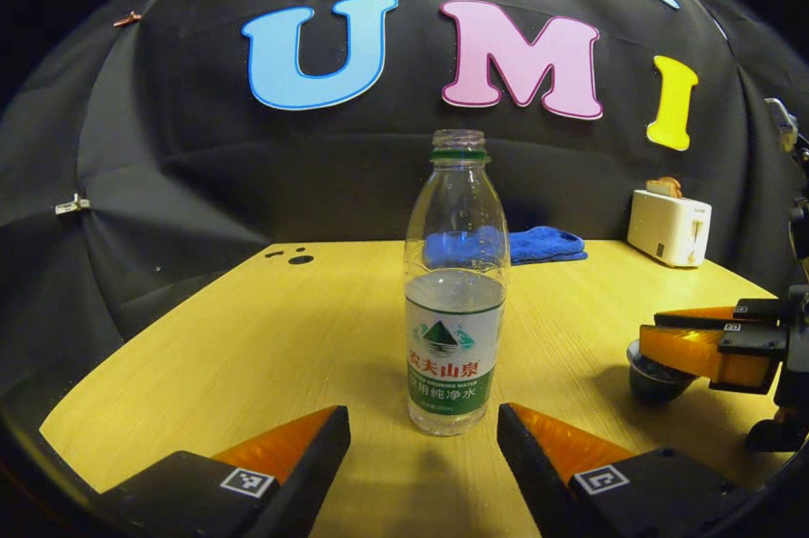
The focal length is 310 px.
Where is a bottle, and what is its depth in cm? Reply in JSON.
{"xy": [457, 251], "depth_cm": 14.7}
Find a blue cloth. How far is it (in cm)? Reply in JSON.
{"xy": [543, 243], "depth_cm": 55.8}
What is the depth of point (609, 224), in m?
0.644
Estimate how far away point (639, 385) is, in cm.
19.2
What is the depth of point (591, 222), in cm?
64.0
